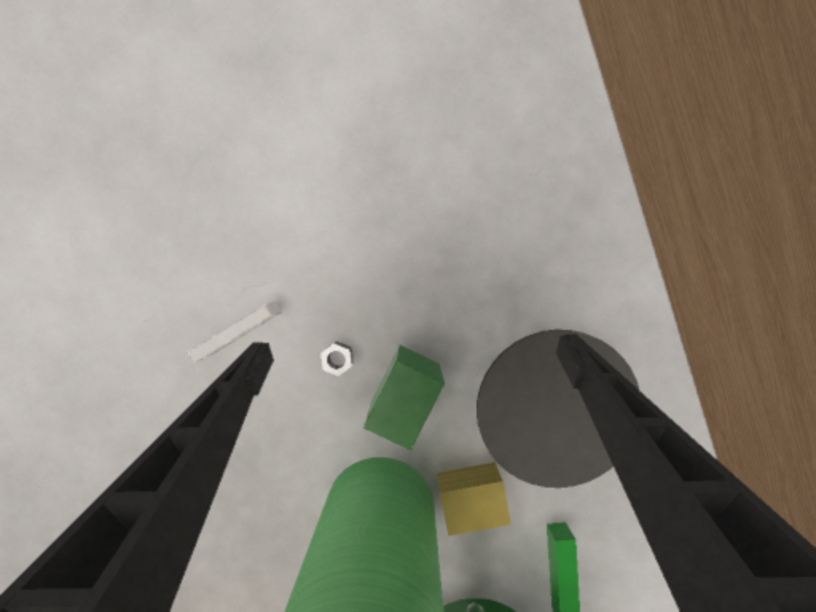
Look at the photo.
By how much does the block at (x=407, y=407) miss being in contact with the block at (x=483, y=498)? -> 37 mm
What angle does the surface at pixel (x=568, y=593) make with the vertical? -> 89 degrees
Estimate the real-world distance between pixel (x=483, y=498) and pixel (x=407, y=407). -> 74 mm
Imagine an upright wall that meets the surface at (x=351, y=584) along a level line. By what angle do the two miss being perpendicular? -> 90 degrees
